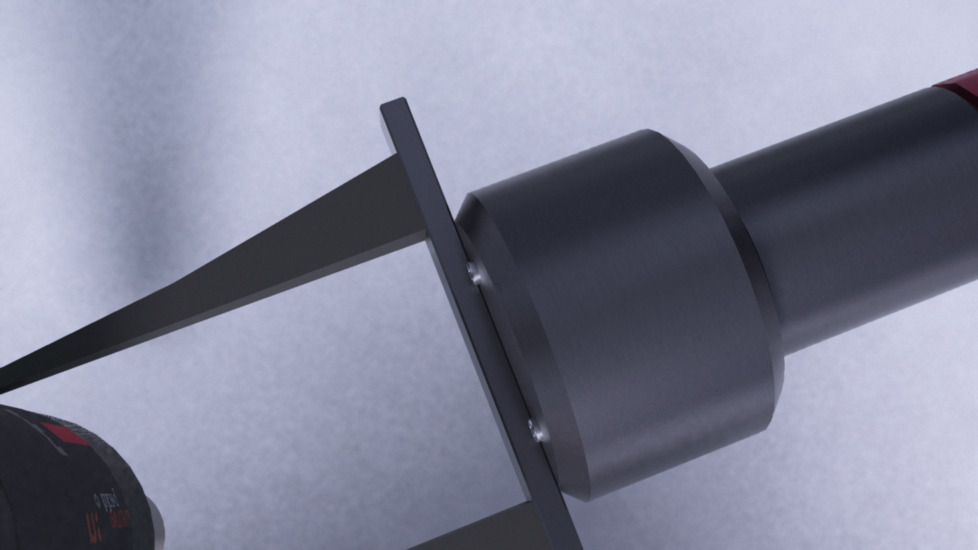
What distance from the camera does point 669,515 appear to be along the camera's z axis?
0.428m

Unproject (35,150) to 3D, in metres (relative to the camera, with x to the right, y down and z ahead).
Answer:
(-0.160, -0.044, 0.440)

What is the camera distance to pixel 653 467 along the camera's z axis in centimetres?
24.9

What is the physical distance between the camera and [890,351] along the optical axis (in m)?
0.433

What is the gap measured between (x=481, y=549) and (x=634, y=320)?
58 millimetres

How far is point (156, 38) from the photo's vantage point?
17.49 inches

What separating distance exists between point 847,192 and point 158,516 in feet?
0.713

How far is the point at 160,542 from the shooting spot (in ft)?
1.168

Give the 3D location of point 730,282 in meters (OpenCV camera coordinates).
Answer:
(0.045, 0.001, 0.233)

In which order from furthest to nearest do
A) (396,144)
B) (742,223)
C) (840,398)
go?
(840,398) → (396,144) → (742,223)

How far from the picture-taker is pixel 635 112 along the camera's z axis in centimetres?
44.2

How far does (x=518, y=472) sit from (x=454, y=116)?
208 mm

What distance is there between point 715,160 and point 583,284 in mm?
222

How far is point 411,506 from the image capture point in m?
0.429

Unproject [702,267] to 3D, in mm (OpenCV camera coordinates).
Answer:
(40, -1, 233)

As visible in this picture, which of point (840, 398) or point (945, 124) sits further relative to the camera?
point (840, 398)

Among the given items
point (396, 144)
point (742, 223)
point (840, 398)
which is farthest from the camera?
point (840, 398)

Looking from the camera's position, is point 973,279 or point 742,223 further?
point 973,279

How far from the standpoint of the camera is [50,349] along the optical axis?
0.253 m

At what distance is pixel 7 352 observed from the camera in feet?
1.423

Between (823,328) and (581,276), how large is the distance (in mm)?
59

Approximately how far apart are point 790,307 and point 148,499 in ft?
0.666

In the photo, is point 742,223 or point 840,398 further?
point 840,398
